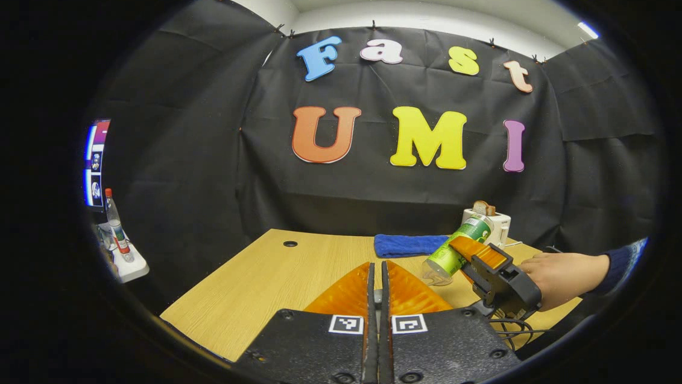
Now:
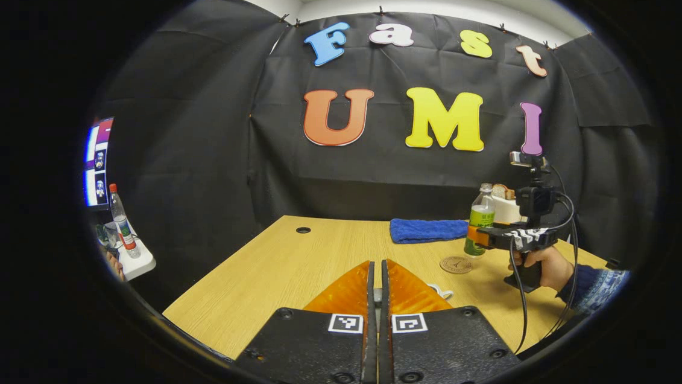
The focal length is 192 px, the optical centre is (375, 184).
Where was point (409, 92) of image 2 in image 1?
[395, 111]
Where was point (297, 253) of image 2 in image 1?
[285, 264]
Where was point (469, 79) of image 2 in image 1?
[454, 98]
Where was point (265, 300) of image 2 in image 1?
[257, 307]
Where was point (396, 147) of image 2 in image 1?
[381, 166]
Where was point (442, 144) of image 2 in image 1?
[426, 162]
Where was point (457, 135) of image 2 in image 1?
[441, 154]
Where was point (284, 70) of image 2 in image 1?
[276, 84]
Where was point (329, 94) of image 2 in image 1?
[318, 111]
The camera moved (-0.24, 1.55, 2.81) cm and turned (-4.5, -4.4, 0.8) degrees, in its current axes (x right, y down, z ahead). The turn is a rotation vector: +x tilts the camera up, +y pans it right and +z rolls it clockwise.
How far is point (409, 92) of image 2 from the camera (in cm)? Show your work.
In image 1: (395, 111)
Lens distortion: too large to triangulate
Estimated depth ~ 72.5 cm
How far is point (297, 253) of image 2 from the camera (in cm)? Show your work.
In image 1: (285, 264)
Lens distortion: too large to triangulate
Estimated depth ~ 46.9 cm
